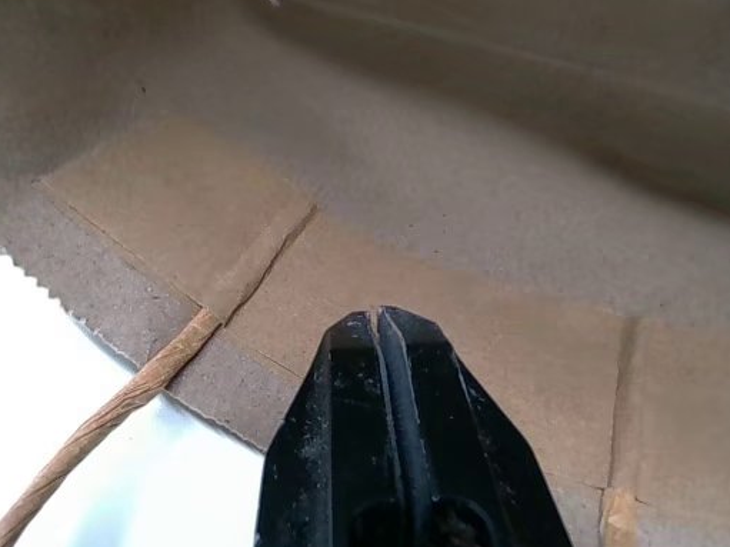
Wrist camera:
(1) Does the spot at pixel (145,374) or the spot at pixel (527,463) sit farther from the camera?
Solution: The spot at pixel (145,374), by depth.
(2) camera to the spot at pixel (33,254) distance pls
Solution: Its depth is about 4.6in.
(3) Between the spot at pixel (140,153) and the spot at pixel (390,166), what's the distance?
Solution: Roughly 2.8in in a straight line.
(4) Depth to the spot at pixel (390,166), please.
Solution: Roughly 6.6in.
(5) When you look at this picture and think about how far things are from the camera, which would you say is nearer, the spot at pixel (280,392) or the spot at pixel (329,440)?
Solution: the spot at pixel (329,440)
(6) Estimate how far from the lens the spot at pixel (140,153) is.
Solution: The camera is 5.6in from the spot at pixel (140,153).
